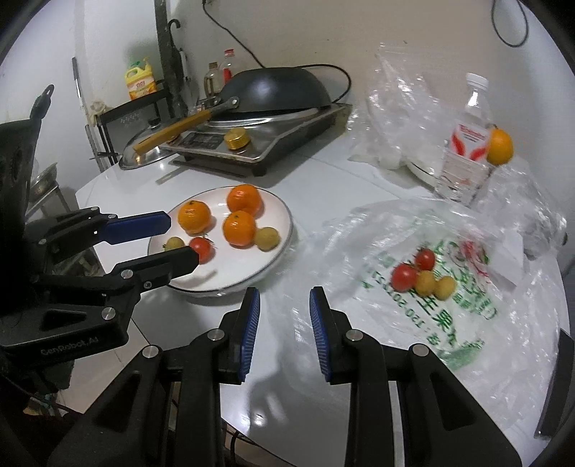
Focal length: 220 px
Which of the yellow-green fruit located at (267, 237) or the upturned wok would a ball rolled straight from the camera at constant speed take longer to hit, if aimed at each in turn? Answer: the upturned wok
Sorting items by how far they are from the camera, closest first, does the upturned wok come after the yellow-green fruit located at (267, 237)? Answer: yes
